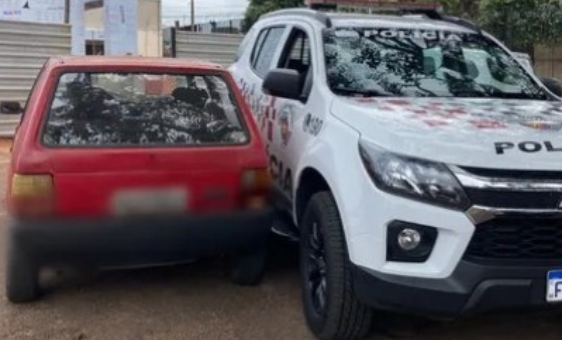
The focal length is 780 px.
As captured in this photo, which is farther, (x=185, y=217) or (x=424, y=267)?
(x=185, y=217)

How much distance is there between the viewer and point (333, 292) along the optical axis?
12.9 feet

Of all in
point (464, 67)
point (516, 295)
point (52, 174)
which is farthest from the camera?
point (464, 67)

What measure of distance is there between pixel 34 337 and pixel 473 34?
350 cm

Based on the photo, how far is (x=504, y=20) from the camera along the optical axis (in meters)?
29.9

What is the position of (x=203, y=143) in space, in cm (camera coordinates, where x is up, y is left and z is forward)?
(16, 46, 463)

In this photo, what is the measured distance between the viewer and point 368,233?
3642 mm

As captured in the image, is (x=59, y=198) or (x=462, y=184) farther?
(x=59, y=198)

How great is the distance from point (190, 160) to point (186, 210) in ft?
0.96

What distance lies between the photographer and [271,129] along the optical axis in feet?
18.3

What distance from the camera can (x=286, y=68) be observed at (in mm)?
5595

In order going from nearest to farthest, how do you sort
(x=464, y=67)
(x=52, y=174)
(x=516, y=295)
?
1. (x=516, y=295)
2. (x=52, y=174)
3. (x=464, y=67)

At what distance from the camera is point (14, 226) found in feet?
14.2

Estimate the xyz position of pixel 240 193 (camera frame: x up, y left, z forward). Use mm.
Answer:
(-141, 240, 4569)

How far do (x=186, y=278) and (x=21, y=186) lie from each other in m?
1.58

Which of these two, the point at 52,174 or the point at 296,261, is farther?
the point at 296,261

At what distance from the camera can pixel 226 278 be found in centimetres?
542

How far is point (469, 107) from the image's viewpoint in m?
4.33

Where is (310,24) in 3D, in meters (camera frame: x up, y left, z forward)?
(1.00, -0.20, 5.35)

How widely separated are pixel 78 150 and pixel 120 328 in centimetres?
105

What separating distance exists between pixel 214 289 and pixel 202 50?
11237 millimetres

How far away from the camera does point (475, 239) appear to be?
11.3ft

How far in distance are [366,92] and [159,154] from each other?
4.21 ft
